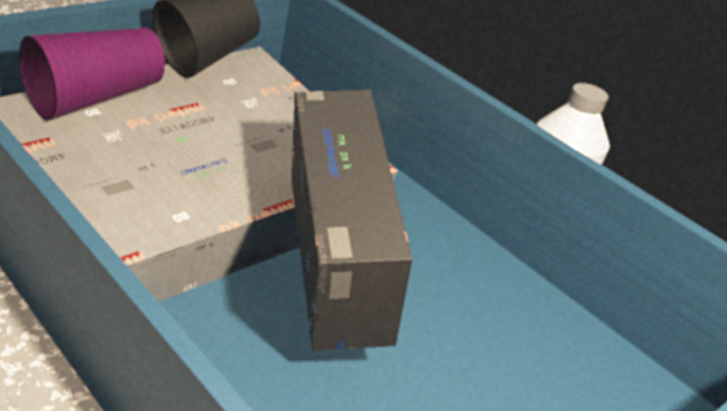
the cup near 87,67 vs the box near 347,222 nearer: box
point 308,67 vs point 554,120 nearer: point 554,120
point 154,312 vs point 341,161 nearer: point 154,312
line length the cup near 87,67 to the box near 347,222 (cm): 25.8
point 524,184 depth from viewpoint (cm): 73.4
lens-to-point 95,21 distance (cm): 74.5
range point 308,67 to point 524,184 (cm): 29.1
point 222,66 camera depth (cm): 79.0
